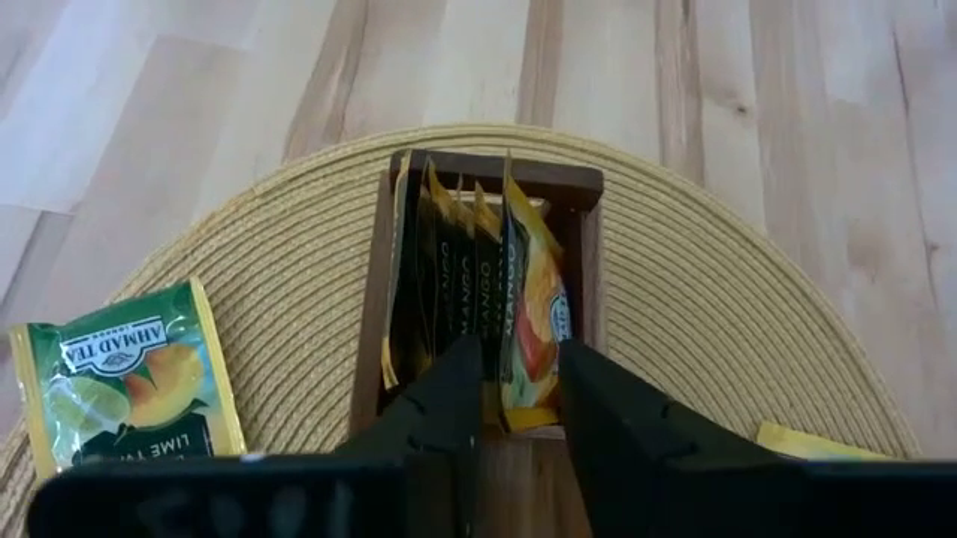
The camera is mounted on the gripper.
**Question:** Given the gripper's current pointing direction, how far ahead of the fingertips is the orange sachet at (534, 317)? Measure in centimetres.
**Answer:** approximately 2.7 centimetres

